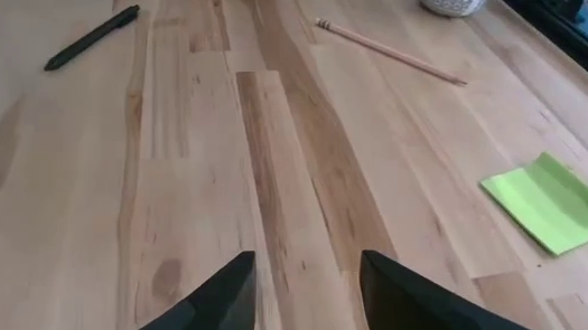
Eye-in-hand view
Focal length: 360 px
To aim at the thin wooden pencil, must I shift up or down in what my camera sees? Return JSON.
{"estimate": "up"}

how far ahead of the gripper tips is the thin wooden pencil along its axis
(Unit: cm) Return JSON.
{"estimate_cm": 32.9}

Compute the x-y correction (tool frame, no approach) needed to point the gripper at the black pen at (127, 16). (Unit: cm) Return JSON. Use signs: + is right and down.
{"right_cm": -18.3, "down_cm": -10.8}

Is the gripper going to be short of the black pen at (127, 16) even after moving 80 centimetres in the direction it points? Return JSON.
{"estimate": false}

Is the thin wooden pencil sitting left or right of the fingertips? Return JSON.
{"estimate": "right"}

